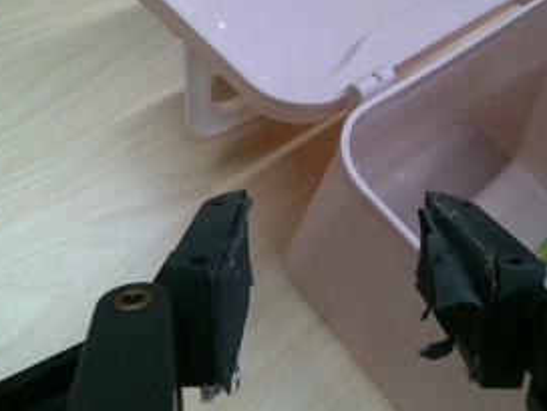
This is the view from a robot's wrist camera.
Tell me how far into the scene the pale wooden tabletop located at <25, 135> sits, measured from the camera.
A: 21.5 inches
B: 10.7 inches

B: 10.7 inches

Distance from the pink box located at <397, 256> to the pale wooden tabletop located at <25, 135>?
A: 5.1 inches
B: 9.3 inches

B: 9.3 inches

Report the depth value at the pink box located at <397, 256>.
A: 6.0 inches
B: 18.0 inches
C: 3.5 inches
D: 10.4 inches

A: 6.0 inches

